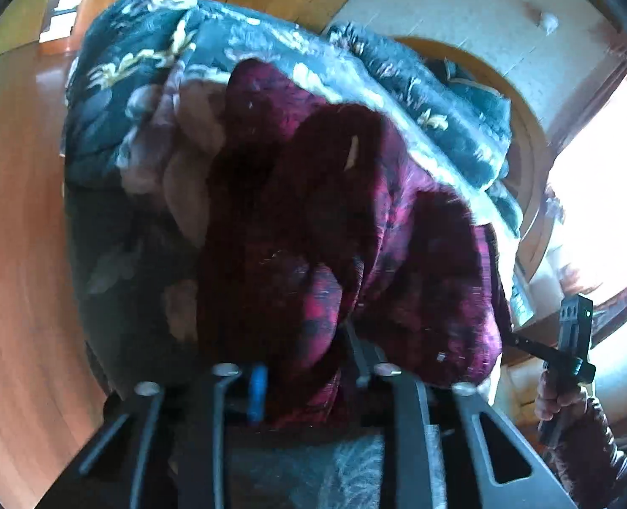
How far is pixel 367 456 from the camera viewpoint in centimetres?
11.6

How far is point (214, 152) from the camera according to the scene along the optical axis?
0.192 meters

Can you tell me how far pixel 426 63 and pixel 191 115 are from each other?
1816 mm

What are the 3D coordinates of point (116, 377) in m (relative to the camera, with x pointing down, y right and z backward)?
(0.068, -0.109, -0.102)

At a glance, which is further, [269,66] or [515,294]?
[515,294]

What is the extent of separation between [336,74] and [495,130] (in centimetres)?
114.1

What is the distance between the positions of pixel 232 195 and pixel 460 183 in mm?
811

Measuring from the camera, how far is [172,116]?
0.183 m

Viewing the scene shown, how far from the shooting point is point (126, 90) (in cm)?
17.3

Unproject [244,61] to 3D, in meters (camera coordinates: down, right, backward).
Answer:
(-0.208, -0.072, -0.216)

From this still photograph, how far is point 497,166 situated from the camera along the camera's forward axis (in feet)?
2.853

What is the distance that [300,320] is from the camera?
0.313 ft

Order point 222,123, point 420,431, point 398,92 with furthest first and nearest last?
point 398,92 > point 222,123 > point 420,431

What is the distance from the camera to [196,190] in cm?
16.5

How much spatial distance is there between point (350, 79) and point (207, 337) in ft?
2.808

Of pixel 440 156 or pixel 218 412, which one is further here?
pixel 440 156

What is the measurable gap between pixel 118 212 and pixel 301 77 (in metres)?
0.417

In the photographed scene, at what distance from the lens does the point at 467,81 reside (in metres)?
1.054

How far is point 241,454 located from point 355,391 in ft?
0.264

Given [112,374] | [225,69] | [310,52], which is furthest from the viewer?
[310,52]

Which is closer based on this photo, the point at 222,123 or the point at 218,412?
the point at 218,412

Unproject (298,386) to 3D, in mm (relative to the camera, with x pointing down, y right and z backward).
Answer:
(53, -6, -96)

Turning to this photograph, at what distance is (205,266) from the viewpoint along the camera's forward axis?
140mm
